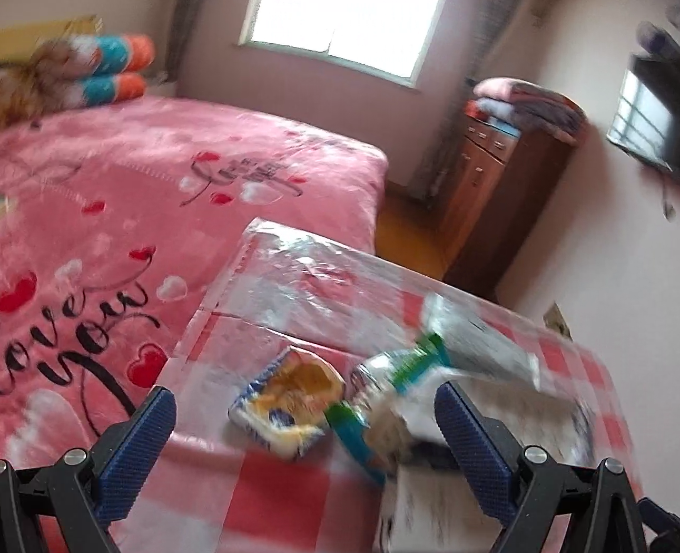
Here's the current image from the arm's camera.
The camera is separated from the point at (496, 109) by 130.2 cm.
The camera's distance to the point at (167, 425) comes out to 9.1 cm.
The segment joining the point at (167, 425) and the point at (370, 182) has a length of 99.3 cm.
